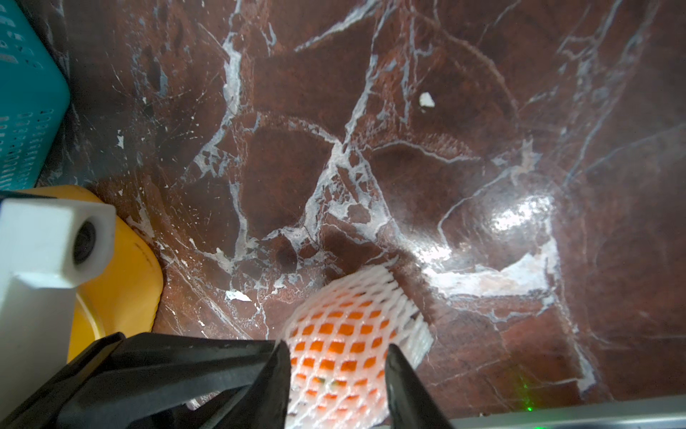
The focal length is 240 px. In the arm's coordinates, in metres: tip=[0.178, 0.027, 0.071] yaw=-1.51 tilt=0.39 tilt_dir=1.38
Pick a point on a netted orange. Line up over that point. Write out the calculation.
Netted orange: pixel (334, 331)
Going straight down, the gripper lands at: (373, 269)
Error right in the image ≈ -0.011 m
Error up in the image ≈ -0.015 m
Image right, in the arm's axes = (cos(yaw), sin(yaw)) = (cos(-1.51), sin(-1.51)) = (0.061, -0.998)
Image up, in the arm's axes = (-sin(yaw), cos(yaw)) = (0.998, 0.061)
Move = error right × image right + error up × image up = -0.011 × (0.061, -0.998) + (-0.015) × (0.998, 0.061) = (-0.016, 0.010) m
Target = tip + move = (0.178, 0.027) + (-0.016, 0.010) = (0.162, 0.037) m
Length of the move = √((-0.016)² + 0.010²) = 0.019 m
Lined up before moving (within 0.02 m)? 0.019 < 0.02, so yes
